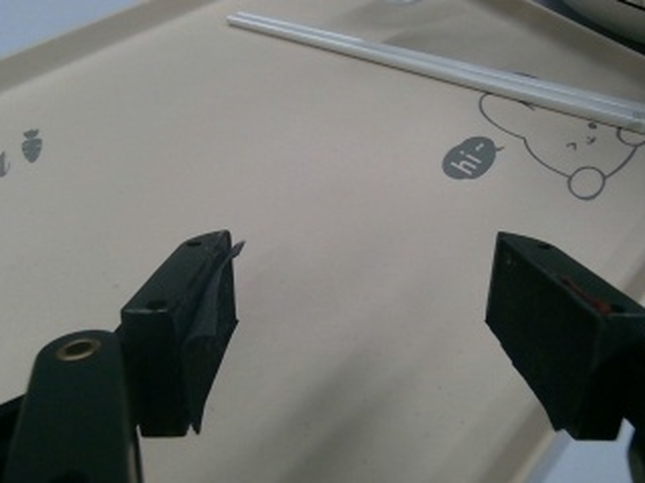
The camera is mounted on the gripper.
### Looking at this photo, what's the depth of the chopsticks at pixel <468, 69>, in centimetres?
about 22.4 centimetres

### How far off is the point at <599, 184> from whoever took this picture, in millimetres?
about 191 millimetres

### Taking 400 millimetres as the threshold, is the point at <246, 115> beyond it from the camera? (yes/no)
no

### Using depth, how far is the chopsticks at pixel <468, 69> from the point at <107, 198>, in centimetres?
about 18.3 centimetres

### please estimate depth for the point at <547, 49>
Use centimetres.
about 24.1 centimetres

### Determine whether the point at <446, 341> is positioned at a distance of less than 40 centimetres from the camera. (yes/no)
yes

